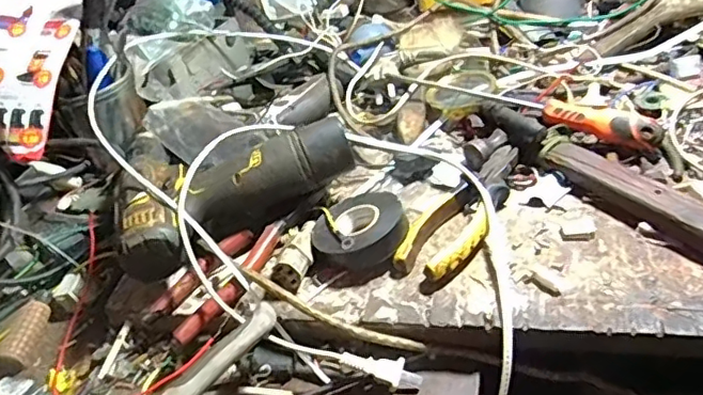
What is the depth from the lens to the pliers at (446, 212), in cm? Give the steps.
Edges: (517, 149), (396, 271)
Actual size parallel to the image plane ≈ 13.7 cm
Size in pixels = √((517 − 396)² + (271 − 149)²) = 172 px
Focal length ≈ 600 px
Depth = focal length × actual size / size in pixels = 600 × 13.7 / 172 = 47.8 cm
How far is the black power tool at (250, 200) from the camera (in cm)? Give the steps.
Edges: (117, 258), (350, 142)
Actual size parallel to the image plane ≈ 22.7 cm
Size in pixels = √((350 − 117)² + (258 − 142)²) = 260 px
Depth = focal length × actual size / size in pixels = 600 × 22.7 / 260 = 52.4 cm
